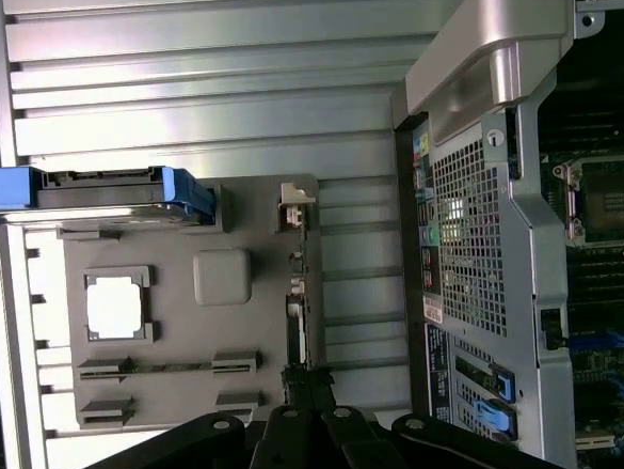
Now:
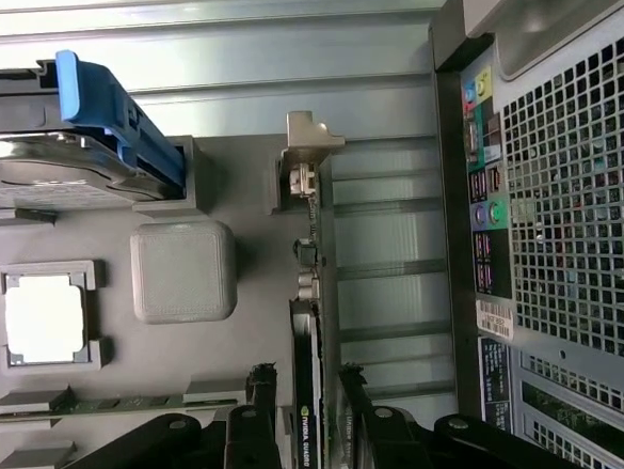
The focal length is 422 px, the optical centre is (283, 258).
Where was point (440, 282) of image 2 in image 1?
[398, 283]
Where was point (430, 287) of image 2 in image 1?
[391, 286]
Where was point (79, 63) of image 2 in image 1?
[173, 173]
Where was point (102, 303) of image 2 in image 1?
[154, 297]
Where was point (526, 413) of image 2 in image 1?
[458, 379]
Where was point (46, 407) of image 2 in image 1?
[116, 368]
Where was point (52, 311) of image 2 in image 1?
[120, 301]
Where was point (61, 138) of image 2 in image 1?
[159, 206]
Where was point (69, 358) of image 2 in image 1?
[131, 335]
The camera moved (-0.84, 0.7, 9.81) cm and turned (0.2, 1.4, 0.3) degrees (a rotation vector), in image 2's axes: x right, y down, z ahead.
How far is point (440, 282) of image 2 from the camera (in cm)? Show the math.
In image 1: (398, 283)
Lens distortion: small
Without the rotation = (398, 283) rotated by (-0.2, -1.4, -0.3) degrees = (387, 284)
Disparity in x = 387 − 440 = -53 px
Pixels from centre = 387 − 283 = 104 px
Depth = (focal length × move right − pixels from centre × move ahead) ÷ disparity = (422 × (-0.84) − 104 × 9.81) ÷ (-53) = (-354.48 − 1020.24) ÷ (-53) = -1374.72 ÷ (-53) = 25.9 cm
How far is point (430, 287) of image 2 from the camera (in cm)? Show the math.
In image 1: (391, 286)
Lens distortion: small
Without the rotation = (391, 286) rotated by (-0.2, -1.4, -0.3) degrees = (380, 287)
Disparity in x = 380 − 430 = -50 px
Pixels from centre = 380 − 283 = 97 px
Depth = (focal length × move right − pixels from centre × move ahead) ÷ disparity = (422 × (-0.84) − 97 × 9.81) ÷ (-50) = (-354.48 − 951.57) ÷ (-50) = -1306.05 ÷ (-50) = 26.1 cm
